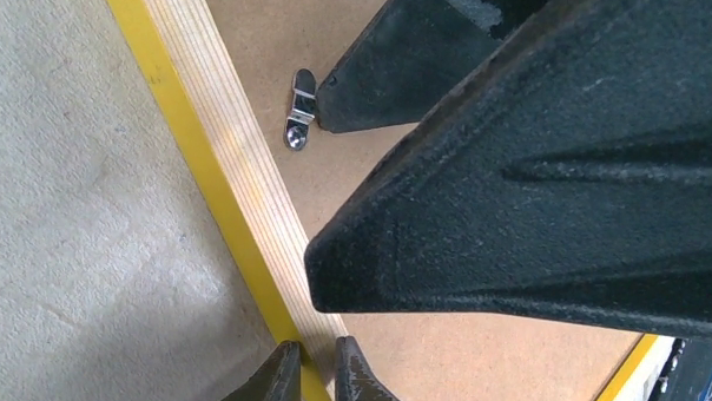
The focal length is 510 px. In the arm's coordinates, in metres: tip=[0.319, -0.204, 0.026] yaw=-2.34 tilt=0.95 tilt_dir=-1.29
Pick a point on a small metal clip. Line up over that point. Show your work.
Small metal clip: pixel (305, 84)
Where the gripper would land: (290, 339)
Error right in the image ≈ 0.000 m
Error up in the image ≈ 0.078 m
Image right, in the arm's axes = (cos(yaw), sin(yaw)) = (cos(-2.34), sin(-2.34)) = (-0.696, -0.718)
Image up, in the arm's axes = (-sin(yaw), cos(yaw)) = (0.718, -0.696)
Move = error right × image right + error up × image up = 0.000 × (-0.696, -0.718) + 0.078 × (0.718, -0.696) = (0.056, -0.054) m
Target = tip + move = (0.319, -0.204) + (0.056, -0.054) = (0.375, -0.258) m
Distance to move = √(0.056² + (-0.054)²) = 0.078 m
Lined up before moving (within 0.02 m)? 0.078 ≥ 0.02, so no
